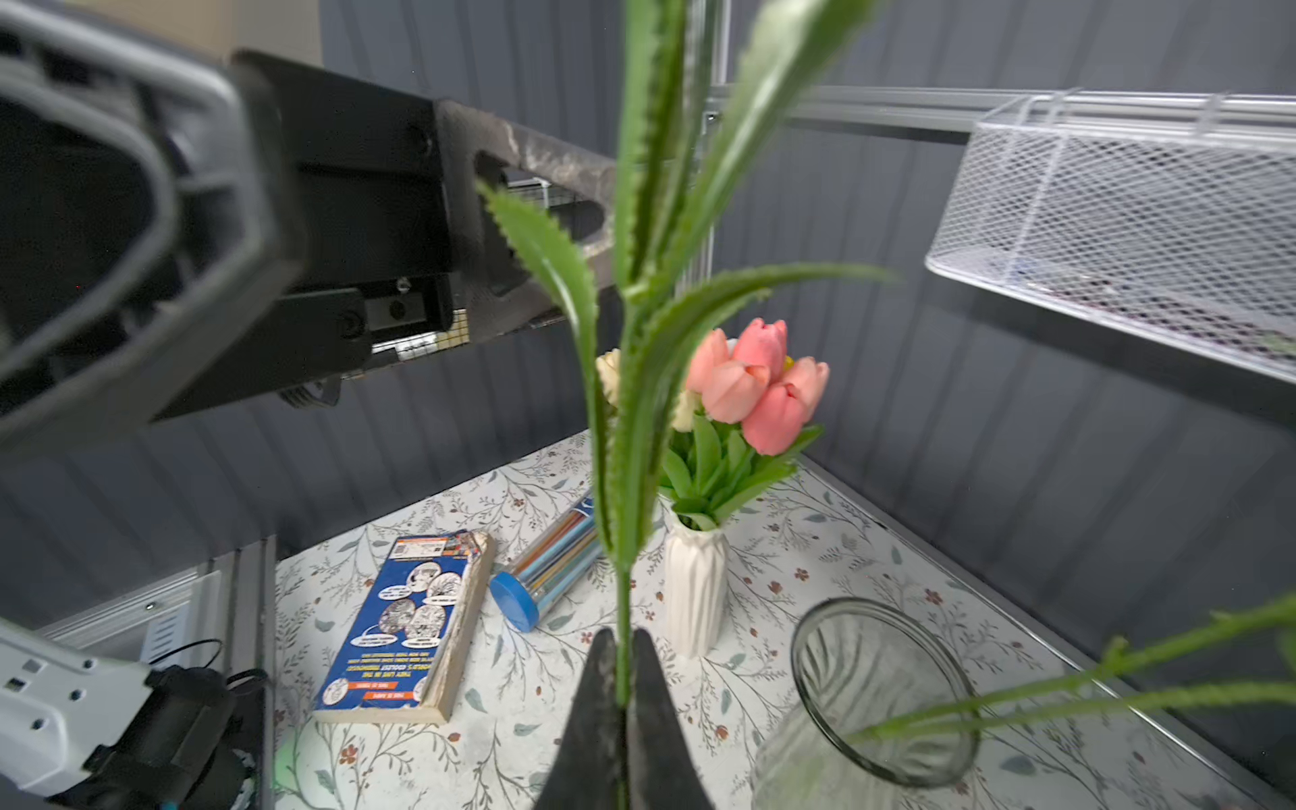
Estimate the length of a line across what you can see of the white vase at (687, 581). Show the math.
True span ≈ 5.8 cm
Edge pixels: (665, 581), (727, 581)
Span in the image = 727 − 665 = 62 px
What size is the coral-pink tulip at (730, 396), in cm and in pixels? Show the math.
True span ≈ 3.8 cm
Edge pixels: (719, 421), (747, 364)
Span in the image = √((747 − 719)² + (421 − 364)²) = 64 px
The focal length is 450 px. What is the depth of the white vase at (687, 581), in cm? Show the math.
Distance = focal length × true span / span in the image = 450 × 5.8 / 62 = 42.1 cm
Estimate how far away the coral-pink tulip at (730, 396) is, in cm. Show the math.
Distance = focal length × true span / span in the image = 450 × 3.8 / 64 = 26.7 cm
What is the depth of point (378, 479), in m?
0.68
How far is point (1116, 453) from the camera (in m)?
0.41
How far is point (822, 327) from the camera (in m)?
0.63
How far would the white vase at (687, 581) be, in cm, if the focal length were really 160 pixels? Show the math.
Distance = focal length × true span / span in the image = 160 × 5.8 / 62 = 15.0 cm
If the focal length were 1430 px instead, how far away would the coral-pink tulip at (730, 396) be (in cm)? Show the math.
Distance = focal length × true span / span in the image = 1430 × 3.8 / 64 = 84.9 cm
